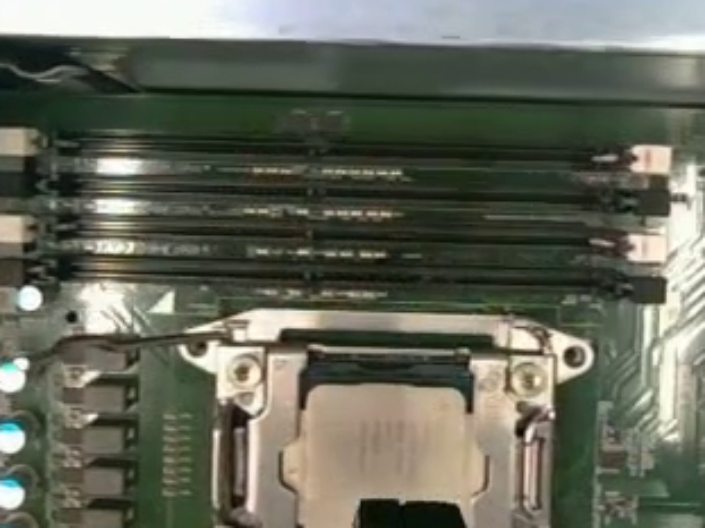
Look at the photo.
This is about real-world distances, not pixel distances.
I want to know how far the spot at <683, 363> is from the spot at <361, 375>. about 8.3 cm
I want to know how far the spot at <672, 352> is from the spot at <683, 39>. about 17.1 cm
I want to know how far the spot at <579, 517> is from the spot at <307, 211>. about 10.5 cm
